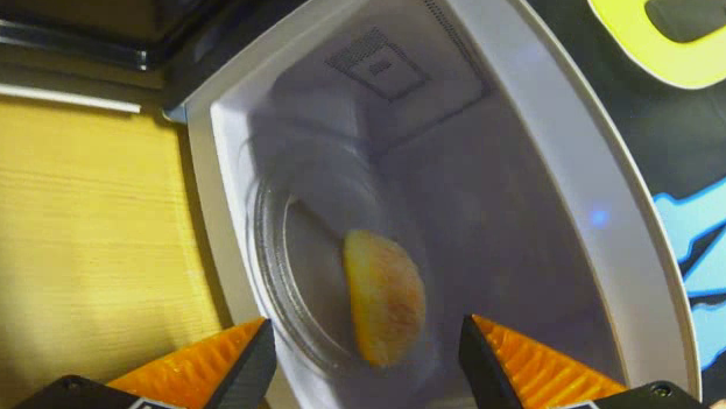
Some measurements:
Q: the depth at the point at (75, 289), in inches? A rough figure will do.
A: 6 in.
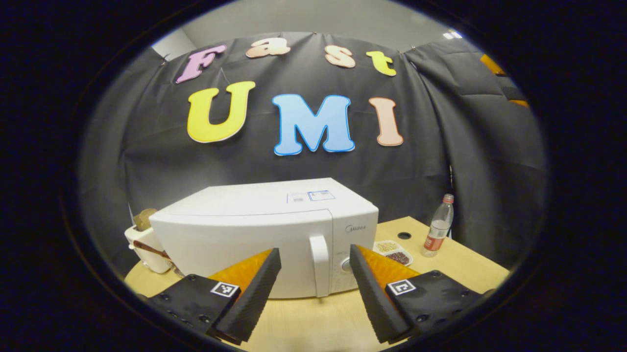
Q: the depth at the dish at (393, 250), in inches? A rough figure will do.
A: 16 in.
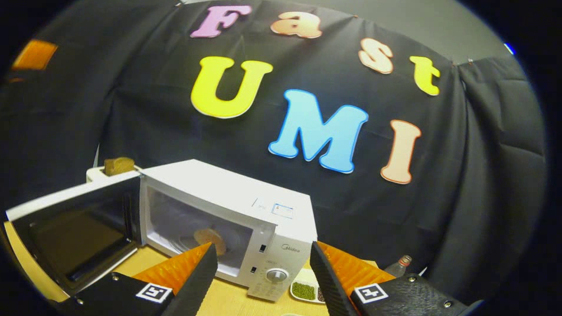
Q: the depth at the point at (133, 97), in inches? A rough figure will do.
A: 25 in.
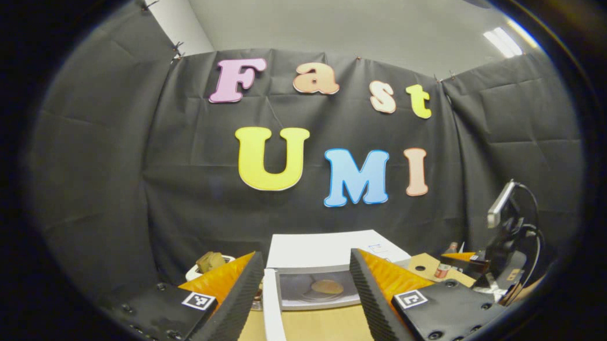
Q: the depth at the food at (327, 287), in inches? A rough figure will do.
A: 24 in.
